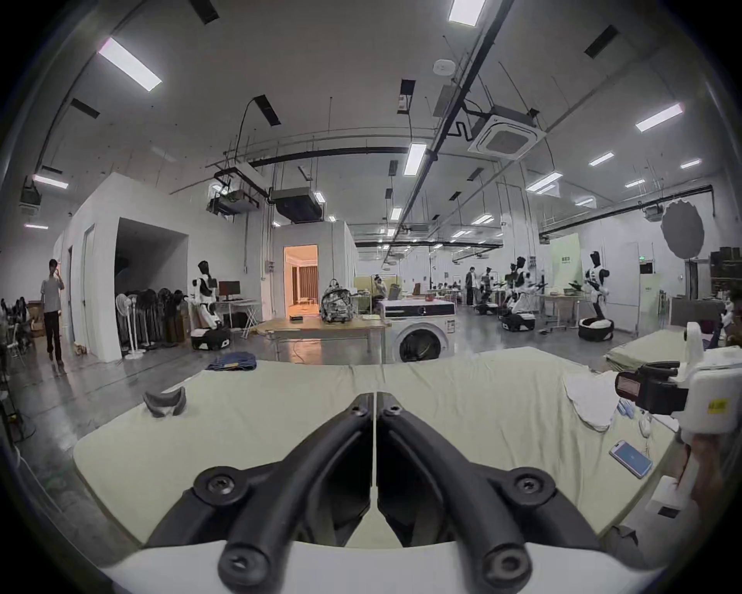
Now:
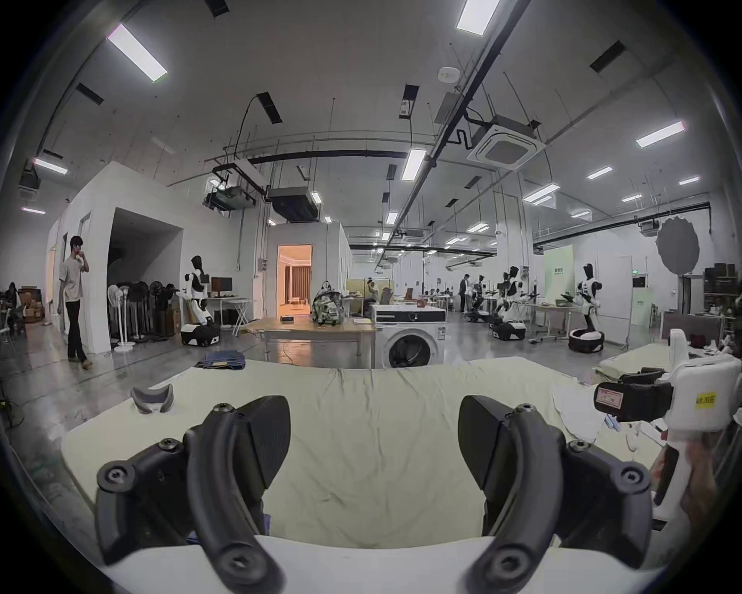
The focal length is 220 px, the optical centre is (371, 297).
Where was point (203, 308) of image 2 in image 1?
[212, 312]
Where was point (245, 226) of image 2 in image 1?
[250, 229]
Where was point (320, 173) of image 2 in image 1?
[321, 172]
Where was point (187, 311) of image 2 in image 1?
[196, 316]
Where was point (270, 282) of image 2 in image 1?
[278, 284]
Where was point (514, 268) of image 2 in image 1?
[521, 259]
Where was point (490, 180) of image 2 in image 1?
[492, 171]
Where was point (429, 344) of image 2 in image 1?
[439, 337]
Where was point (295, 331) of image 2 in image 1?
[304, 330]
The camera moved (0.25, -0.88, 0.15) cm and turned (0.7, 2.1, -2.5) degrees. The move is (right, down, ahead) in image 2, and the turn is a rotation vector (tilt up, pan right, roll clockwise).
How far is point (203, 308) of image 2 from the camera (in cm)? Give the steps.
Same point in image 1: (212, 312)
Lens distortion: too large to triangulate
Depth by eye ≈ 310.3 cm
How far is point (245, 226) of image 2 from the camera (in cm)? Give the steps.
Same point in image 1: (250, 229)
Lens distortion: too large to triangulate
Depth by eye ≈ 560.2 cm
